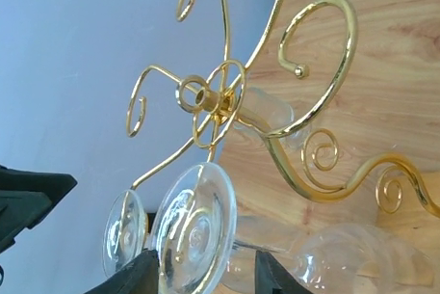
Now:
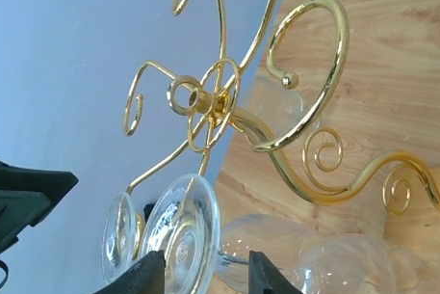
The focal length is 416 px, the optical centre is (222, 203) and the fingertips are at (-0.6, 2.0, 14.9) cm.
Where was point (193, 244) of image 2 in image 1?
[207, 229]
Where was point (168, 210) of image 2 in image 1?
[182, 194]
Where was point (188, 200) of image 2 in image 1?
[202, 185]
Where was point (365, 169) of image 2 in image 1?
[359, 169]
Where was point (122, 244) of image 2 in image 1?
[126, 240]
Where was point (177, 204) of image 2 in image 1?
[192, 189]
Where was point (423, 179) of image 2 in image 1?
[413, 181]
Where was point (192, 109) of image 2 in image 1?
[199, 107]
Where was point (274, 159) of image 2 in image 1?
[275, 156]
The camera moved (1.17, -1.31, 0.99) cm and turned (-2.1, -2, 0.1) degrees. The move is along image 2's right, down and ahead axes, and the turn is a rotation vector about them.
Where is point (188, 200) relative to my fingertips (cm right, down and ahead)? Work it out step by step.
Same point in image 1: (202, 185)
Lens distortion: small
Corrected for the turn = (202, 185) rotated by (2.1, 2, -0.1) degrees = (216, 170)
Parallax in y = 170 − 200 = -30 px
Pixels from centre = 170 − 203 = -33 px
Depth = (focal length × move down − pixels from centre × move ahead) ÷ parallax = (416 × (-1.31) − (-33) × 0.99) ÷ (-30) = (-544.96 − (-32.67)) ÷ (-30) = -512.29 ÷ (-30) = 17.1 cm
Right of the camera = (x − centre x) × depth ÷ focal length = (188 − 222) × 17.1 ÷ 416 = -1.4 cm
Down from the camera = (y − centre y) × depth ÷ focal length = (200 − 203) × 17.1 ÷ 416 = -0.1 cm
From the fingertips = (right, down, depth) − fingertips = (-1.4, -0.1, 17.1) − (-0.6, 2.0, 14.9) = (-0.8, -2.1, 2.2) cm
Between the fingers? no
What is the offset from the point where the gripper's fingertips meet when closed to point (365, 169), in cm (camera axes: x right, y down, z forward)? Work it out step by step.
Same point in image 1: (359, 169)
Lens distortion: small
Corrected for the turn = (359, 169) rotated by (2.1, 2, -0.1) degrees = (376, 153)
Parallax in y = 153 − 169 = -16 px
Pixels from centre = 153 − 203 = -50 px
Depth = (focal length × move down − pixels from centre × move ahead) ÷ parallax = (416 × (-1.31) − (-50) × 0.99) ÷ (-16) = (-544.96 − (-49.5)) ÷ (-16) = -495.46 ÷ (-16) = 31.0 cm
Right of the camera = (x − centre x) × depth ÷ focal length = (365 − 222) × 31.0 ÷ 416 = 10.7 cm
Down from the camera = (y − centre y) × depth ÷ focal length = (169 − 203) × 31.0 ÷ 416 = -2.5 cm
From the fingertips = (right, down, depth) − fingertips = (10.7, -2.5, 31.0) − (-0.6, 2.0, 14.9) = (11.3, -4.5, 16.1) cm
Between the fingers? no
